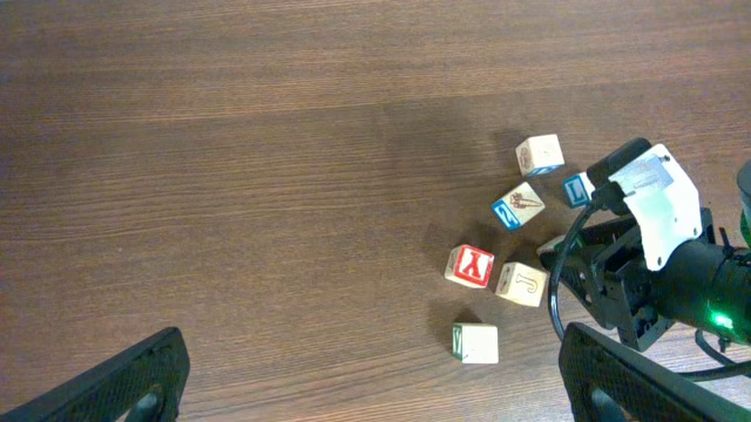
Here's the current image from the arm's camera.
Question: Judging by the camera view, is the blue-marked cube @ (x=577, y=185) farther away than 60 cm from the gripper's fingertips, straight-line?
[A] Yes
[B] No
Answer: [B]

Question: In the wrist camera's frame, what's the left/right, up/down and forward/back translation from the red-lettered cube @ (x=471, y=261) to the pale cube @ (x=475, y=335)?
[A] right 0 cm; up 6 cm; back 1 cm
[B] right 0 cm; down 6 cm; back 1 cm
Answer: [B]

